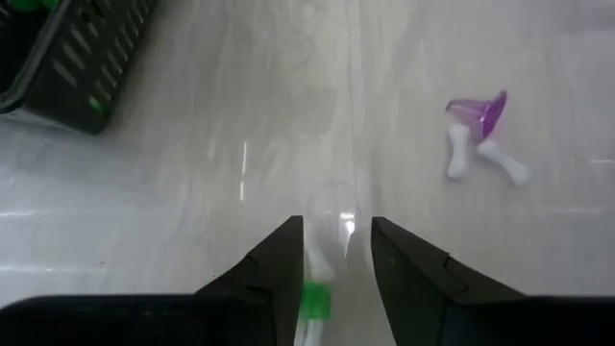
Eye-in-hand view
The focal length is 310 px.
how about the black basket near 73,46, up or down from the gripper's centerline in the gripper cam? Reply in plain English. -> In the wrist camera image, pointing straight at the black basket near 73,46 requires the gripper to move up.
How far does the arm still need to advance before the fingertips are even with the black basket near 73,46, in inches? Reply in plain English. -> Along the gripper's pointing direction, the black basket near 73,46 lies ahead of the fingertips by 0.5 in.
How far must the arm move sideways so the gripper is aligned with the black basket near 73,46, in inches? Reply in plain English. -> Compared with the fingertips, the black basket near 73,46 sits off to the side by 3.4 in to the left.
